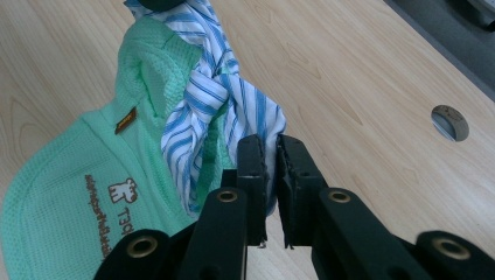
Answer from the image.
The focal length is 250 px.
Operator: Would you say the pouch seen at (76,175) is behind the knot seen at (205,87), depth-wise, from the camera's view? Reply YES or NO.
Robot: YES
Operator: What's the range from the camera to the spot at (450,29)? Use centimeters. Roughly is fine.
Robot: Close to 125 cm.
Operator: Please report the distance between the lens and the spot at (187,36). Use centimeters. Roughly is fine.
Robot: 11 cm.
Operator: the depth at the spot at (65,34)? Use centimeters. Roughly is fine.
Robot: Roughly 27 cm.
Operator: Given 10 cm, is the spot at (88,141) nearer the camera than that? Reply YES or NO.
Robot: NO
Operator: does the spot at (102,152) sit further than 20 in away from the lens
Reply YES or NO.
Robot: NO
